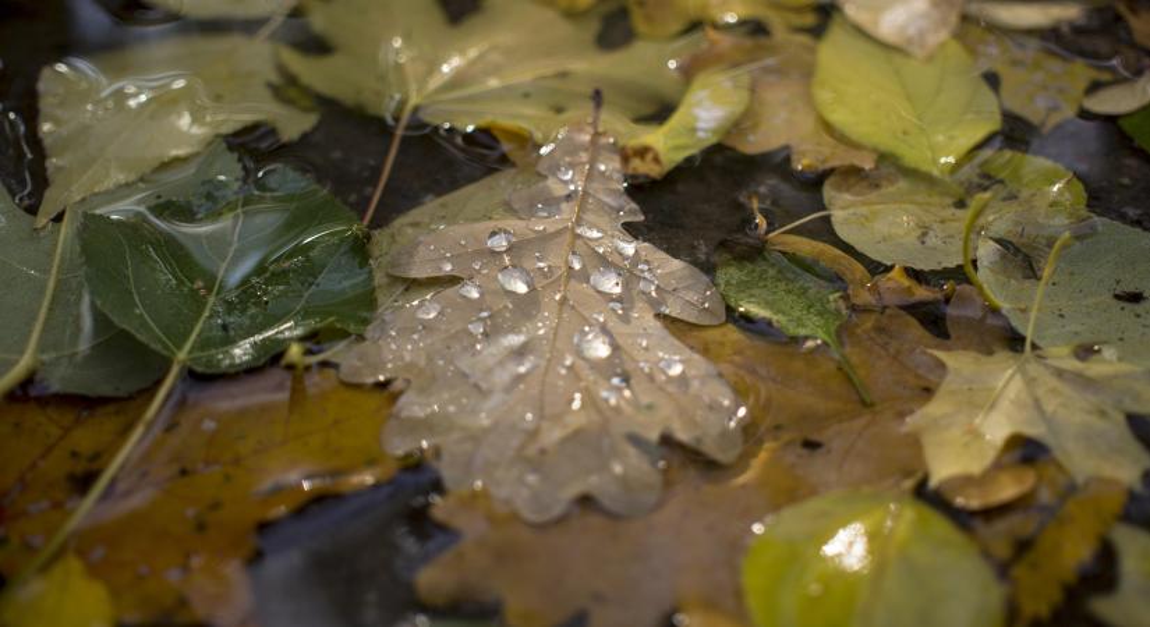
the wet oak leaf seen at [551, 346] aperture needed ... 2.9 inches.
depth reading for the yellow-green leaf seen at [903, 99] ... 13.2 inches.
